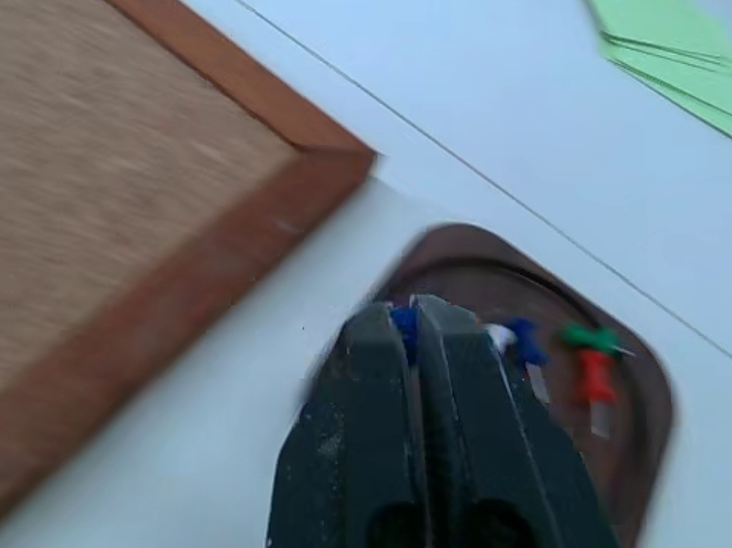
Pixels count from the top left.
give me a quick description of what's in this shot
A dark gripper holds something small and blue over a brown tray of colourful pushpins, with a wood-framed board and some green paper on a white surface.
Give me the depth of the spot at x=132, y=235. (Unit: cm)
The camera is 14.9 cm from the spot at x=132, y=235.
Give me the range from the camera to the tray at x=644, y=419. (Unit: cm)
The tray at x=644, y=419 sits about 16.6 cm away.
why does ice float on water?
Ice is less dense than liquid water because its molecules spread out into an open crystal structure when it freezes.
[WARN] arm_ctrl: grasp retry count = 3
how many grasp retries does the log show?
The log shows 3 grasp retries.
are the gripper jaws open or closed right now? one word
Closed
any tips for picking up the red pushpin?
Grip it by the plastic head and keep clear of the sharp point.
